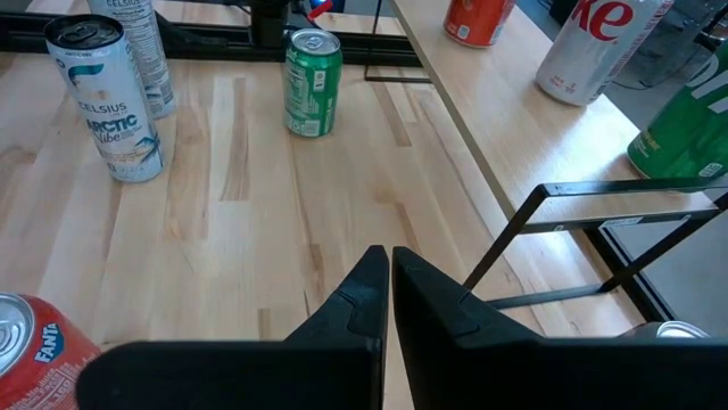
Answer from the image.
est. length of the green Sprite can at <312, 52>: 4.9 inches
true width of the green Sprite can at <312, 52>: 2.4 inches
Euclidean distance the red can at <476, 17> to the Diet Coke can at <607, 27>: 5.3 inches
